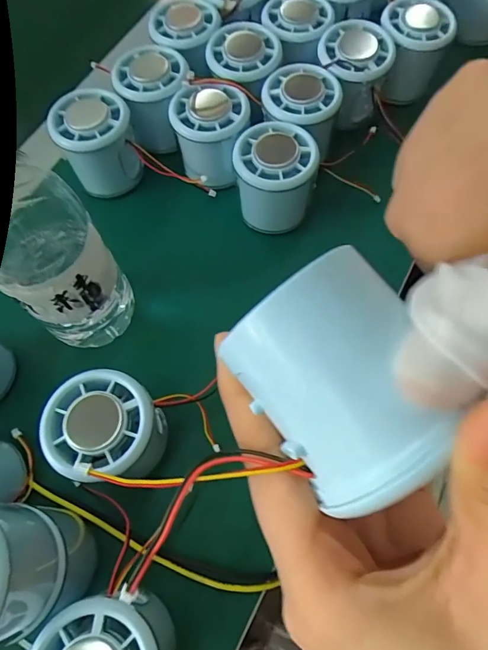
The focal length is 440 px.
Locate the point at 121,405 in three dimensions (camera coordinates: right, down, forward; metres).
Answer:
(-0.064, 0.042, 0.233)

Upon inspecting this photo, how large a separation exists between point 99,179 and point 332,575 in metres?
0.315

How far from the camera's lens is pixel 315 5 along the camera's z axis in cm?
36.0

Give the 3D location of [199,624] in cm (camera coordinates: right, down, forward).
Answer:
(-2.5, 16.8, 24.9)

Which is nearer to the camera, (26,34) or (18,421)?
(18,421)

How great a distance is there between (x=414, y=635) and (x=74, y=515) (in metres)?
0.212

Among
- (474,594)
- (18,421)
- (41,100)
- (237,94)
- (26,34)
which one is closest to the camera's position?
(474,594)

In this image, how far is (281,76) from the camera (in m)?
0.329

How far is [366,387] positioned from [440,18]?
1.239 feet

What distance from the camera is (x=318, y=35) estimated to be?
1.137 ft

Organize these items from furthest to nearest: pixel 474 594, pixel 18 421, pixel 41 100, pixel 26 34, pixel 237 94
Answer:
pixel 41 100, pixel 26 34, pixel 237 94, pixel 18 421, pixel 474 594

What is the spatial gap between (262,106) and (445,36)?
151 millimetres

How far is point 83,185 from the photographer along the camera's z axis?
0.353m

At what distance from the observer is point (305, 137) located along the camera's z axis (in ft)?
0.999

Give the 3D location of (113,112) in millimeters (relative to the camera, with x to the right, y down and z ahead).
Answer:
(-95, -154, 322)

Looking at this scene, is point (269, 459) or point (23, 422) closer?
point (269, 459)

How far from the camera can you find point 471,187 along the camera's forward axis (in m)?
0.124

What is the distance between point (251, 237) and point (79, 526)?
235 millimetres

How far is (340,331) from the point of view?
106 millimetres

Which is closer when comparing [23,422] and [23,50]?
[23,422]

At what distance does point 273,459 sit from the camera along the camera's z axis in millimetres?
124

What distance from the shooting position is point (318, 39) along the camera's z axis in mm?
346

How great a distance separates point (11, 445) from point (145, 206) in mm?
205
